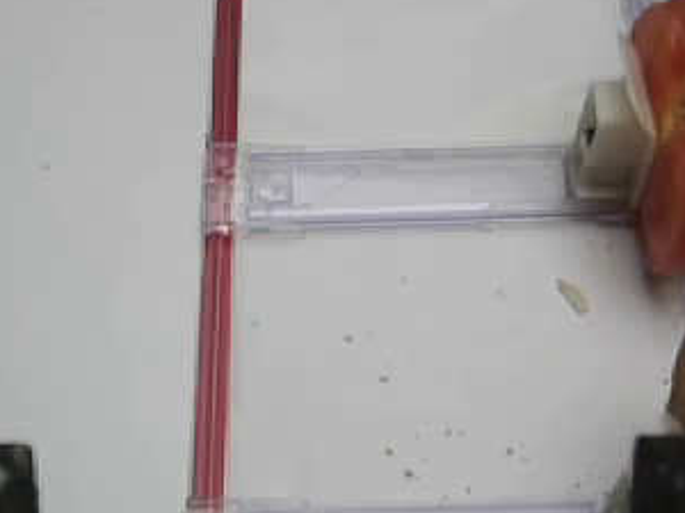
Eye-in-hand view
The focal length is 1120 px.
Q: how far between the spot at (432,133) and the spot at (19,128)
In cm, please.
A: 15.4
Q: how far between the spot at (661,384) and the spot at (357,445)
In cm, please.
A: 10.0
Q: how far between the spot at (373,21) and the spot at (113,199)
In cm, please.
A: 13.0
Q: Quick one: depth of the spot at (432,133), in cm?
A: 42.0
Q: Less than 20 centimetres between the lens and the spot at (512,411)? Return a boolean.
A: False
